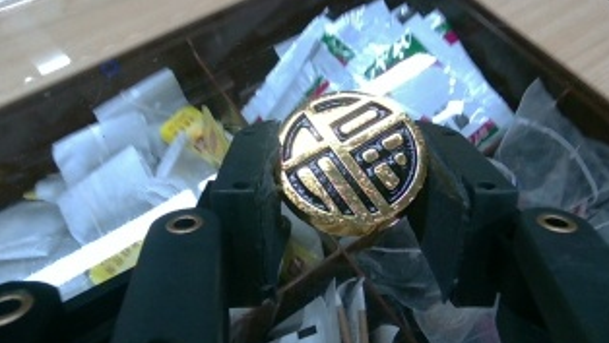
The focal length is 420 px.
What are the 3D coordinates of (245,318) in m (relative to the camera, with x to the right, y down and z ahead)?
(-0.020, 0.051, 0.146)

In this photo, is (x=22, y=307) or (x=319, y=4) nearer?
(x=22, y=307)

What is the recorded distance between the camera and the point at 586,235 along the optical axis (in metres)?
0.069

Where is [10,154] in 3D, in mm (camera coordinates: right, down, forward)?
(-126, -8, 183)

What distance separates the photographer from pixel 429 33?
20.3 centimetres

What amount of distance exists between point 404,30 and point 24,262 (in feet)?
0.630

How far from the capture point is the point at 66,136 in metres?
0.194

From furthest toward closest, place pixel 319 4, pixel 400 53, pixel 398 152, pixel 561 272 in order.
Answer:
pixel 319 4 → pixel 400 53 → pixel 398 152 → pixel 561 272

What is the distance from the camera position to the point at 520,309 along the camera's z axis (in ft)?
0.232

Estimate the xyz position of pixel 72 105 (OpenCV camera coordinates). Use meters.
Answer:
(-0.104, -0.030, 0.190)

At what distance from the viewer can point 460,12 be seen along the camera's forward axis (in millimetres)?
210

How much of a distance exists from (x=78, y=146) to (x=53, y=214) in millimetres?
31

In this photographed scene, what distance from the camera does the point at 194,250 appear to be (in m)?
0.068

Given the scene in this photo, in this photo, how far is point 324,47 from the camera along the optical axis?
202mm

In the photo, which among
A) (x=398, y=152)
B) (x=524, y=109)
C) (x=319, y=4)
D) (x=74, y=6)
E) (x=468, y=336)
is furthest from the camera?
(x=74, y=6)

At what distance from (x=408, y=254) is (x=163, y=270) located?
105mm

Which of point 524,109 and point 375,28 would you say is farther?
point 375,28

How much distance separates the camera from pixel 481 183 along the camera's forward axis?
3.07 inches

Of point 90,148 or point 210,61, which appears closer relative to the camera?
point 90,148

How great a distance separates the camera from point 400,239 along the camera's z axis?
0.153m

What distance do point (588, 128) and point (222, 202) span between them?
6.71 inches

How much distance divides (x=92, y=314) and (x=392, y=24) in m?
0.189

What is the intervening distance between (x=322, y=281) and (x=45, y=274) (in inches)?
4.05
